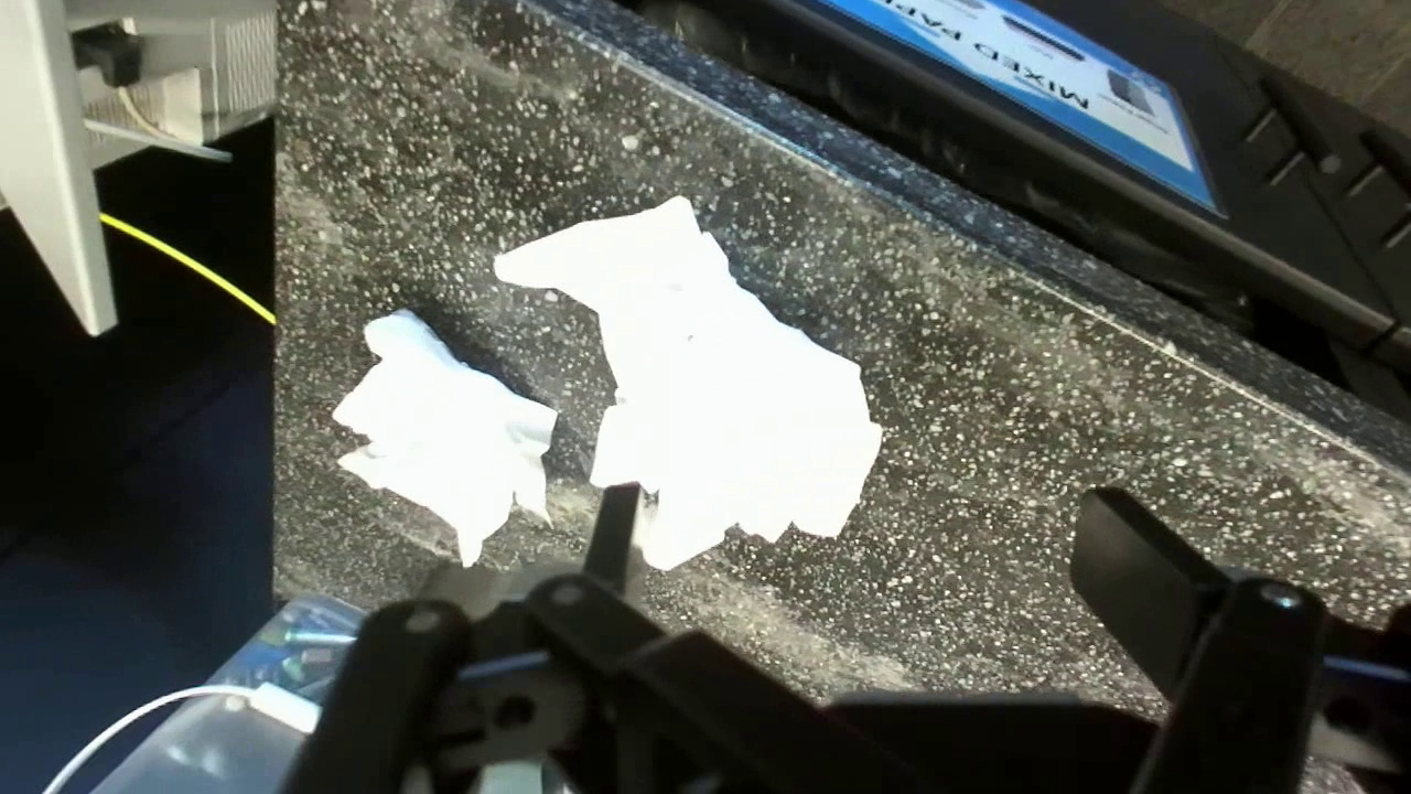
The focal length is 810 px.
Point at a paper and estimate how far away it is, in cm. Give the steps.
Pixel: (458, 433)
Edge pixels: (359, 384), (546, 513)
Span in pixels = √((546 − 359)² + (513 − 384)²) = 227 px
Actual span ≈ 9.0 cm
Distance = focal length × actual span ÷ span in pixels = 810 × 9.0 ÷ 227 = 32.1 cm
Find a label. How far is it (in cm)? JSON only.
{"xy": [987, 36], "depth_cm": 47.0}
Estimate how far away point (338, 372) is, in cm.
37.3
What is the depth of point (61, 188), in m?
0.256
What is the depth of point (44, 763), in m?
0.572
